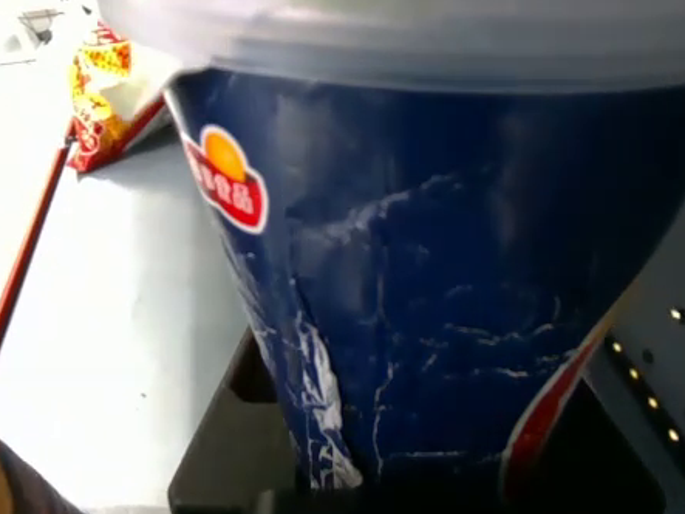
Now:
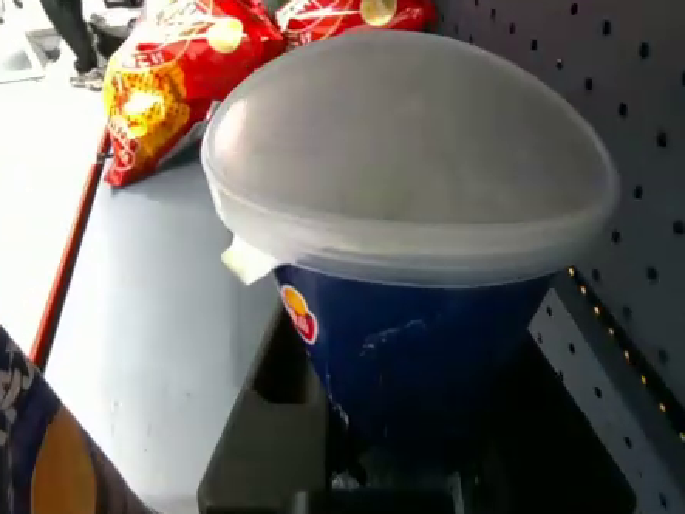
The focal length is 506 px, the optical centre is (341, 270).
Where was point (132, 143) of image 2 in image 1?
[96, 125]
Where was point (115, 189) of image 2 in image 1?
[80, 175]
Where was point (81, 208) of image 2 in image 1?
[43, 198]
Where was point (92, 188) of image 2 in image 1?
[55, 175]
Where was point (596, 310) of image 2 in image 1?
hidden
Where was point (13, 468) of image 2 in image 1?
out of view
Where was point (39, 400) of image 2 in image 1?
out of view
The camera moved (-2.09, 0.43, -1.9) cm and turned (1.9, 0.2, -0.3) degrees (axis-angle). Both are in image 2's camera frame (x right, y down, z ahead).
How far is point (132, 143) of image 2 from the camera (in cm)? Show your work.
Match in image 1: (96, 125)
Lens distortion: small
With the camera's turn undone = (96, 125) rotated by (-1.9, -0.2, 0.3) degrees = (97, 141)
Disparity in x = 97 - 132 = -35 px
Pixels from centre = 97 - 341 = -244 px
Depth = (focal length · move right - pixels from centre · move ahead) / disparity = (506 · (-2.09) - (-244) · (-1.9)) / (-35) = (-1057.54 - 463.6) / (-35) = -1521.14 / (-35) = 43.5 cm
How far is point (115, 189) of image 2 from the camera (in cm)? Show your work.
Match in image 1: (80, 175)
Lens distortion: small
With the camera's turn undone = (80, 175) rotated by (-1.9, -0.2, 0.3) degrees = (80, 191)
Disparity in x = 80 - 115 = -35 px
Pixels from centre = 80 - 341 = -261 px
Depth = (focal length · move right - pixels from centre · move ahead) / disparity = (506 · (-2.09) - (-261) · (-1.9)) / (-35) = (-1057.54 - 495.9) / (-35) = -1553.44 / (-35) = 44.4 cm
